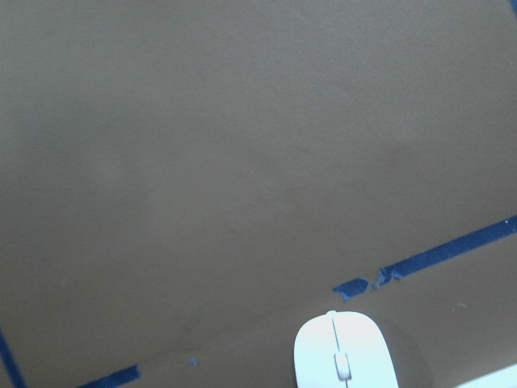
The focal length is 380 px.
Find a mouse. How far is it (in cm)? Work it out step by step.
Pixel: (342, 351)
Opposite edges: (294, 349), (387, 349)
Size in the image = 387 − 294 = 93 px
True size ≈ 5.4 cm
Depth = focal length × true size / size in the image = 380 × 5.4 / 93 = 22.1 cm
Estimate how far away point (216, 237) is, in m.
0.245
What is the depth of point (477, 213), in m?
0.223
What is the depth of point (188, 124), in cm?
24.1
